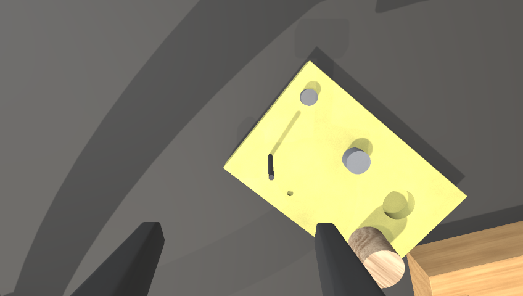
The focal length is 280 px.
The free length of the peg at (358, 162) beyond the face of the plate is 1.5 cm.
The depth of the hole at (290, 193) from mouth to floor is 0.5 cm.
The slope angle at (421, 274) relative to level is 90°.
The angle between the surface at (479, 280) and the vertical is 90°.
